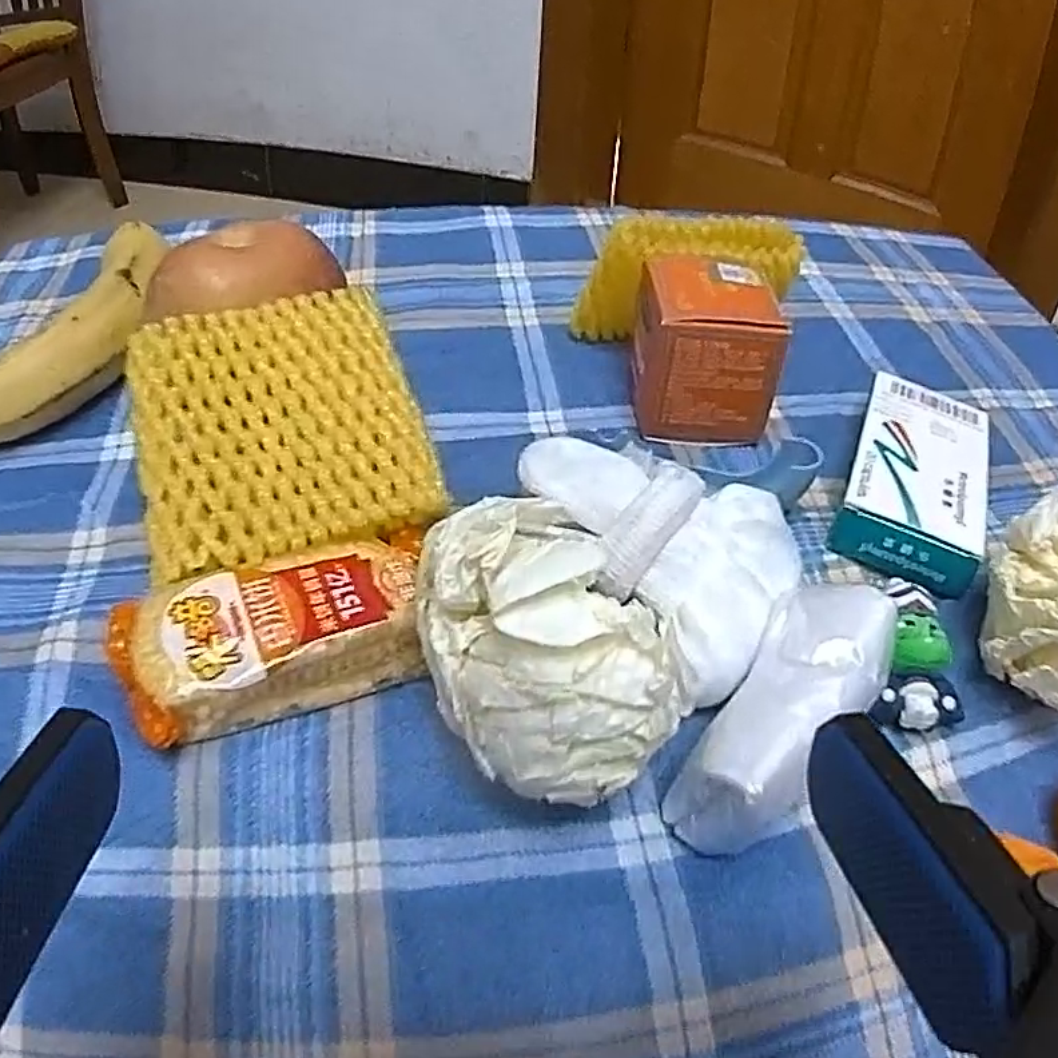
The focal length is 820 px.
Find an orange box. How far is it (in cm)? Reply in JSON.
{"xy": [714, 334], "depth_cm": 24.9}
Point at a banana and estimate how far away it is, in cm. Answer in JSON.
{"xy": [60, 365], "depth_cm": 26.3}
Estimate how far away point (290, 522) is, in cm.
21.3
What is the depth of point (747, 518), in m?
0.213
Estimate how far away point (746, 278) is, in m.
0.267
